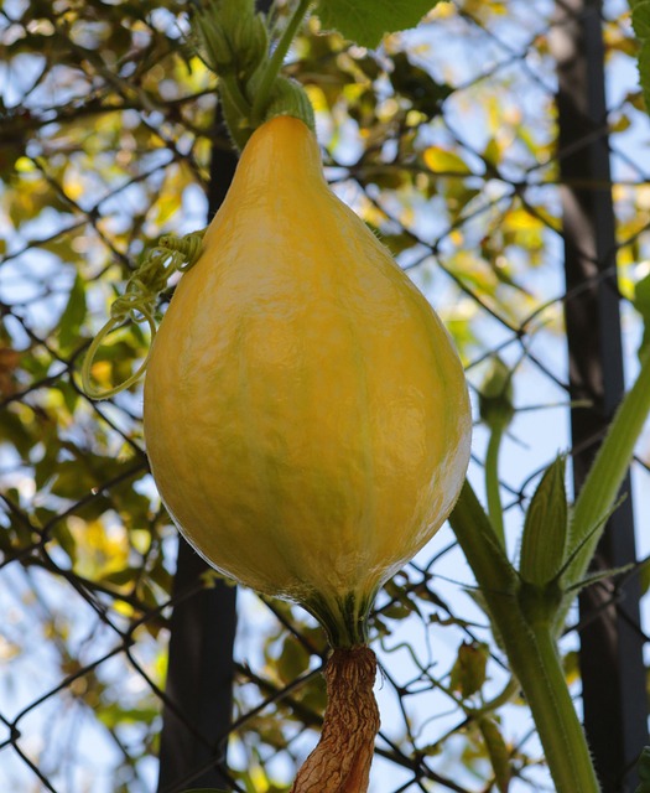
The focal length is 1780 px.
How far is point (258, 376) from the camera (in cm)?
36.7
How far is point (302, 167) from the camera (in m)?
0.41
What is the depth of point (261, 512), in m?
0.37
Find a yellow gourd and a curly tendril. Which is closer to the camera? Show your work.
Yellow gourd: pixel (305, 395), depth ≈ 36.4 cm
Curly tendril: pixel (143, 301), depth ≈ 41.3 cm
Depths: 36.4 < 41.3
Closer to the camera: yellow gourd
